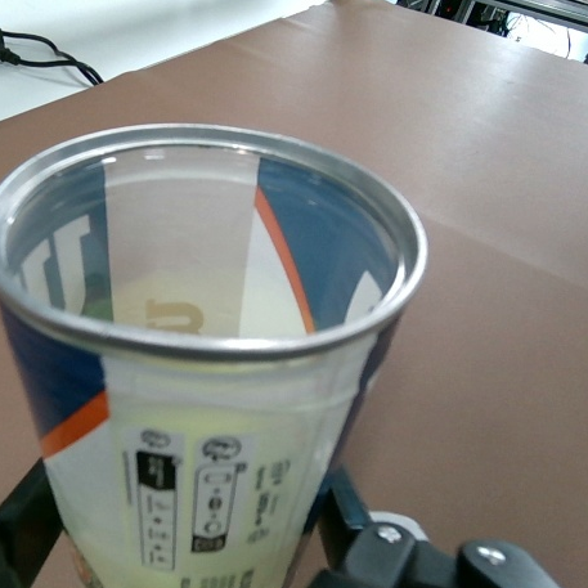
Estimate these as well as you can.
Am I, at my fingertips, closer than 5 centimetres to the can at pixel (x=205, y=364)? -> No.
